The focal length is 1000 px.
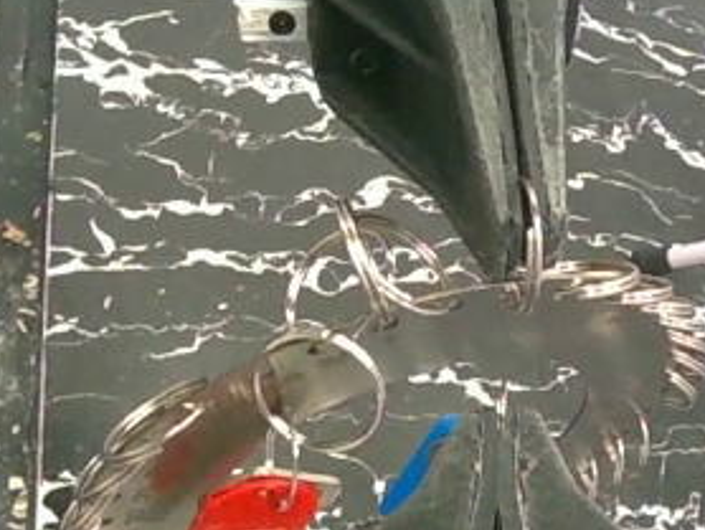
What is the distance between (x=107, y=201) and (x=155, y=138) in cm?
5.4

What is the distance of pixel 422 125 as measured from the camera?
185 millimetres

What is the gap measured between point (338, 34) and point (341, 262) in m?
0.349

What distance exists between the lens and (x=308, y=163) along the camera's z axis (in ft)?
1.947

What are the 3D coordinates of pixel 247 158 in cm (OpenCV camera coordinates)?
(-5.7, -6.0, 58.1)

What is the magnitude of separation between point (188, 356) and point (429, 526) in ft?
1.320

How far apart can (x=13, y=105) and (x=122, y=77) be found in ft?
0.199

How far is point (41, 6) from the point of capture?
615mm

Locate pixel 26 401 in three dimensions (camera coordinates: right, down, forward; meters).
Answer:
(-0.143, 0.062, 0.470)

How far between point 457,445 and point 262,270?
16.27 inches

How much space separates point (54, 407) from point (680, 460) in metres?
0.325

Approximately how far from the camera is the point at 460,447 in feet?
0.407

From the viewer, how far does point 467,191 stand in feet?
0.557

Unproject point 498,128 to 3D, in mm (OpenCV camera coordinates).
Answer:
(25, -23, 165)

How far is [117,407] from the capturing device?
1.518ft

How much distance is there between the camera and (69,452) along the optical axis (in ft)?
1.448

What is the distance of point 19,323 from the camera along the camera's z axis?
0.493 meters

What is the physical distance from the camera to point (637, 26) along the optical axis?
807 millimetres
